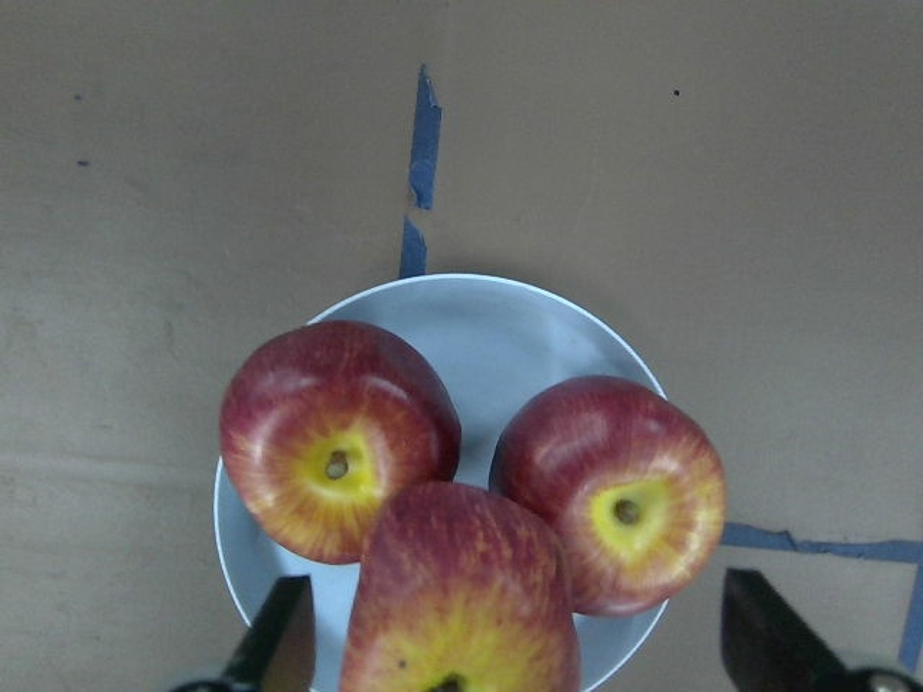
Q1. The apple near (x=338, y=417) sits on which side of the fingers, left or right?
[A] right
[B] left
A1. B

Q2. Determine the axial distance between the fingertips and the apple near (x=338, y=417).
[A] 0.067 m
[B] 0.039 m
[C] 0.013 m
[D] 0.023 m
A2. B

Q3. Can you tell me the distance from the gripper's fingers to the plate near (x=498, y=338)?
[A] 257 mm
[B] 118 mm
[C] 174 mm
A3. B

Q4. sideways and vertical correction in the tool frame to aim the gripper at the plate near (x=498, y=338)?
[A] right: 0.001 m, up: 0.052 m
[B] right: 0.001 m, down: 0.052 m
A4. A

